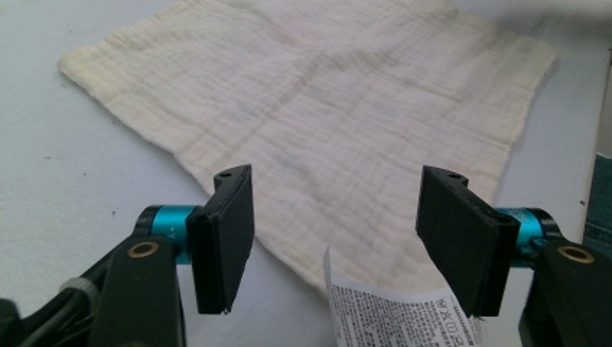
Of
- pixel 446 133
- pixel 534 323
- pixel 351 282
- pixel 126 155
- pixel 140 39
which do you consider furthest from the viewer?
pixel 140 39

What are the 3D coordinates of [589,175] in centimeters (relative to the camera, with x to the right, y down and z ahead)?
(17.3, 0.1, 19.0)

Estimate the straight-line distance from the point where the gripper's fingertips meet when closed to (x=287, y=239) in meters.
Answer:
0.050

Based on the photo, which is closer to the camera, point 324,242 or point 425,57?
point 324,242

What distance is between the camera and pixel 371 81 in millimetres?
231

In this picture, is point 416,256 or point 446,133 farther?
point 446,133

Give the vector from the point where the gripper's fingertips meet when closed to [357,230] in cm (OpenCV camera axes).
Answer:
(1.6, 2.1, 4.5)

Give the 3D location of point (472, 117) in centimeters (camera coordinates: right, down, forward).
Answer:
(11.4, -3.8, 21.4)

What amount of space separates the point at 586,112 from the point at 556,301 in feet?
0.791

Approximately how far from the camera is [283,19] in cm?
27.9

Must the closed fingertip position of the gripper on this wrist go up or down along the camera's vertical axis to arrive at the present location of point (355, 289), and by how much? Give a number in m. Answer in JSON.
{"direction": "down", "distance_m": 0.045}

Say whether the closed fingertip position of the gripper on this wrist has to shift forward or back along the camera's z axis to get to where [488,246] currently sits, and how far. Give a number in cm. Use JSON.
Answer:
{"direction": "back", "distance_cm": 4.7}

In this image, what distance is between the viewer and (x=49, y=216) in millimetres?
153

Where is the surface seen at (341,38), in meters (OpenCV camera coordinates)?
(0.030, -0.114, 0.265)

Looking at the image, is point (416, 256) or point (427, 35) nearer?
point (416, 256)

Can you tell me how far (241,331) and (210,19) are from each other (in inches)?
9.95

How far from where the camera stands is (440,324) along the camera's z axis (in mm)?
134

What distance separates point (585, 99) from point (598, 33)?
0.372 feet

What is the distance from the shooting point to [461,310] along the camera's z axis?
137 millimetres

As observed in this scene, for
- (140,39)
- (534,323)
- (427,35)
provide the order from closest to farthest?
(534,323), (140,39), (427,35)

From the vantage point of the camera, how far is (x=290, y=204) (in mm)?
165

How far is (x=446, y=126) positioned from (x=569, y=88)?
0.119 meters

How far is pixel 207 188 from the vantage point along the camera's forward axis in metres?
0.168

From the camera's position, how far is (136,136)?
7.37 inches

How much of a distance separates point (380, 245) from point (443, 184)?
0.075m

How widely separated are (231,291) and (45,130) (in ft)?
0.606

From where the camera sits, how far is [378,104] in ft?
0.708
